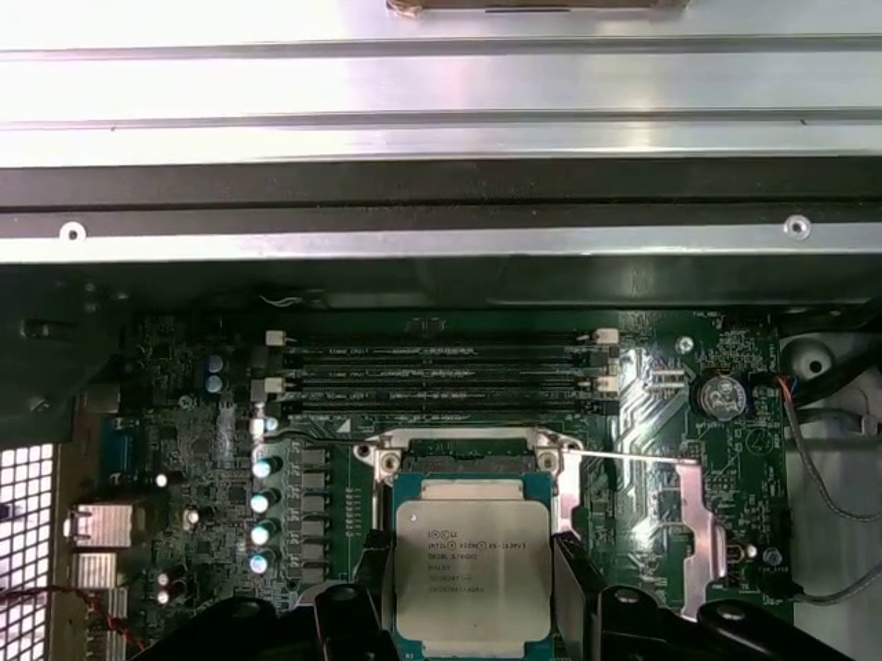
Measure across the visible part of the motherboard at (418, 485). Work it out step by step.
Actual size ≈ 30.5 cm
Opposite edges: (98, 485), (784, 485)
Size in pixels = 784 − 98 = 686 px
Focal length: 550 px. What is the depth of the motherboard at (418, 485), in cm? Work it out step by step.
Distance from the camera = focal length × actual size ÷ size in pixels = 550 × 30.5 ÷ 686 = 24.5 cm
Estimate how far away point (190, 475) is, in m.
0.247
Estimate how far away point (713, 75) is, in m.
0.277
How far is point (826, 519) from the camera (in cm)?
25.5
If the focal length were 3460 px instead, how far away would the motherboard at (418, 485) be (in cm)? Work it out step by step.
Distance from the camera = focal length × actual size ÷ size in pixels = 3460 × 30.5 ÷ 686 = 153.8 cm
